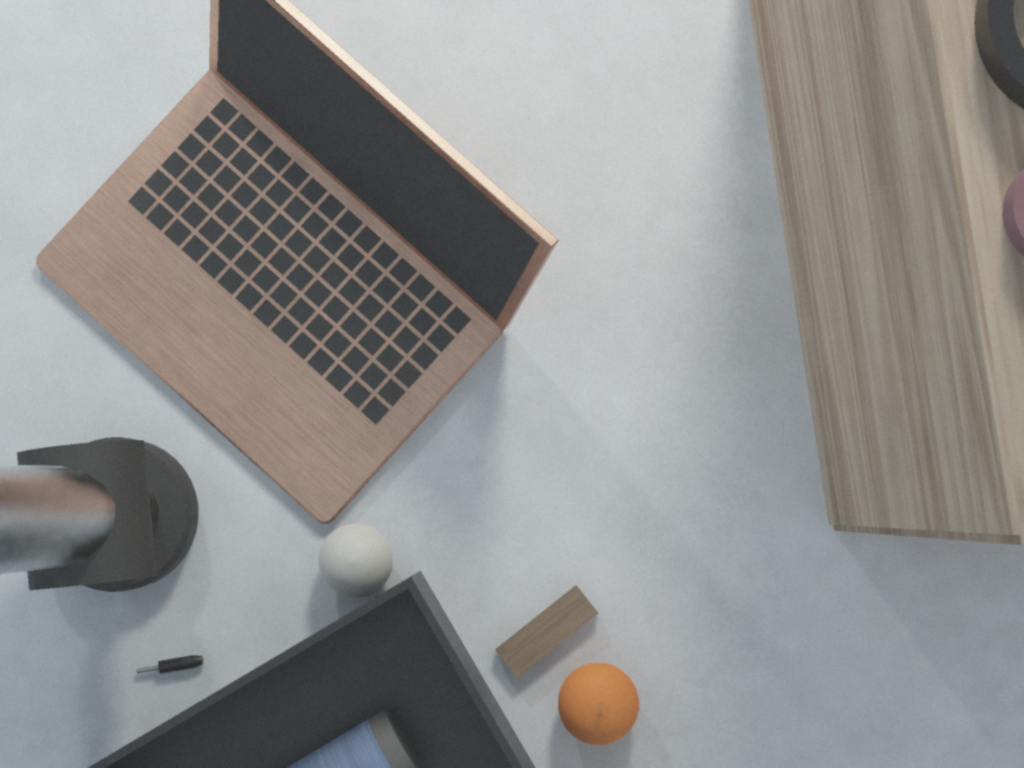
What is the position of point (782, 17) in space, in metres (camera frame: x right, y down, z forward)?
(0.196, -0.265, 1.224)

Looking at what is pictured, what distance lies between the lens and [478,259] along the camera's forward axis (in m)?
1.25

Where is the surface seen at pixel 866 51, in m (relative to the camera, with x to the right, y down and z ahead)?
(0.208, -0.195, 0.991)

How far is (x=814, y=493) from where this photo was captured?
4.343 ft

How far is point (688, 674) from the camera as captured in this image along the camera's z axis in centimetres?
131.4

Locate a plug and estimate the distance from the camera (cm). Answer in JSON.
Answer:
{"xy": [174, 664], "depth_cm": 130.4}

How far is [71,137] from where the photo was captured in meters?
1.34

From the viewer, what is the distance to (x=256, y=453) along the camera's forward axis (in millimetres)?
1315

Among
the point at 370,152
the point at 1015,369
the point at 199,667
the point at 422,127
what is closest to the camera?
the point at 1015,369

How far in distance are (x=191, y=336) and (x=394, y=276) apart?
0.17m

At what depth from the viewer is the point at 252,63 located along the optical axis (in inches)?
49.76

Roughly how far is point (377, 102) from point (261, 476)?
0.33 meters

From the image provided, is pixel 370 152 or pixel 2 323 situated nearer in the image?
pixel 370 152

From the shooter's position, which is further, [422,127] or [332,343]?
[332,343]

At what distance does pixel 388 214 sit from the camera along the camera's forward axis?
1.30 meters

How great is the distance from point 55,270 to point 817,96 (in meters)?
0.60

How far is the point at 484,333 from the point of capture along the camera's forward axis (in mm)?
1321

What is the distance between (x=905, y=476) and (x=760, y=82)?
0.43 metres

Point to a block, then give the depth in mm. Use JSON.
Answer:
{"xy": [546, 631], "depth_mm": 1302}
